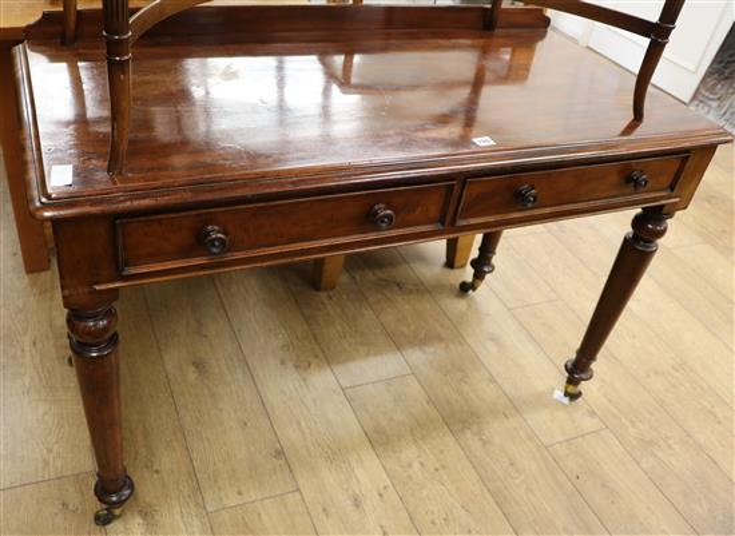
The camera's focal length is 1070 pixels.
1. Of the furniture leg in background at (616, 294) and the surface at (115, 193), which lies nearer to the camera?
surface at (115, 193)
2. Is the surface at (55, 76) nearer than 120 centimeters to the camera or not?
nope
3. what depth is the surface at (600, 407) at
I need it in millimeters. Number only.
2604
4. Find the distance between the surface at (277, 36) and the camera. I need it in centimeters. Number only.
218.1
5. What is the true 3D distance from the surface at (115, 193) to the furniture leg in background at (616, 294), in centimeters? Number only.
120.0
